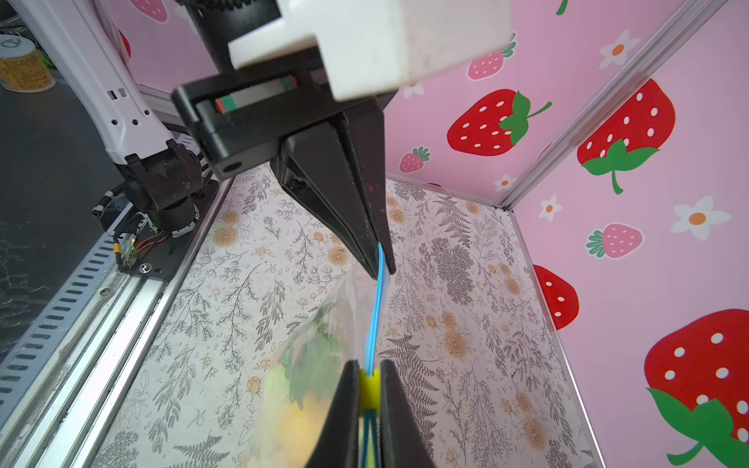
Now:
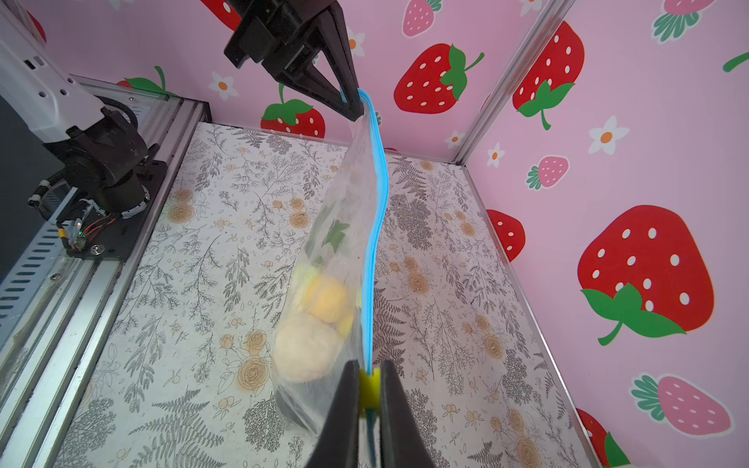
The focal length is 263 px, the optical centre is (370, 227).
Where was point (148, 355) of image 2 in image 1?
[177, 388]
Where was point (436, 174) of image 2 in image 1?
[481, 219]
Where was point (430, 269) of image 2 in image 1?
[469, 329]
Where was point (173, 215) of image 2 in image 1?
[218, 238]
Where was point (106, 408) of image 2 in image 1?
[131, 443]
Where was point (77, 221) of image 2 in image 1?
[132, 236]
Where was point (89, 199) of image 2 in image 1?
[145, 213]
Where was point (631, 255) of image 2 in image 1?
[722, 366]
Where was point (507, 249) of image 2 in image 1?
[555, 315]
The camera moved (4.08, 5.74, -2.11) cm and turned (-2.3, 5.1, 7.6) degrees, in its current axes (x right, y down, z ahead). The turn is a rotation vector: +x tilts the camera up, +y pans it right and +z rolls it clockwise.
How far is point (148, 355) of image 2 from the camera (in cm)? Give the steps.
Match in image 1: (177, 388)
Lens distortion: small, but non-square pixels can throw off triangulation
Depth ≈ 34.1 cm
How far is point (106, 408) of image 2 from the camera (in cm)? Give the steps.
Match in image 1: (131, 443)
Lens distortion: small, but non-square pixels can throw off triangulation
Depth ≈ 30.3 cm
